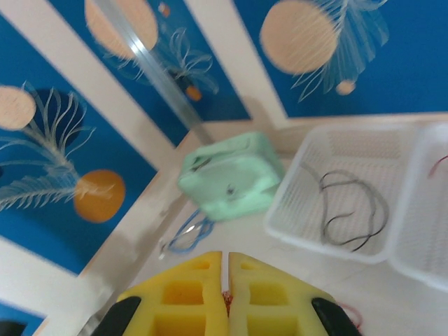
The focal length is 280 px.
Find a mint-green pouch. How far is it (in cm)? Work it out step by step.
Pixel: (231, 176)
Opposite edges: (185, 193), (280, 163)
Apparent size = √((280 − 185)² + (193 − 163)²) = 100 px
Real size ≈ 26.6 cm
Distance from the camera = focal length × real size / apparent size = 280 × 26.6 / 100 = 74.5 cm
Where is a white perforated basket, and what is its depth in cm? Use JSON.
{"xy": [374, 152], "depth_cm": 69.8}
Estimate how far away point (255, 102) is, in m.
0.83
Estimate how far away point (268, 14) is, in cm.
58.7
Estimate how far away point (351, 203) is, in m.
0.66
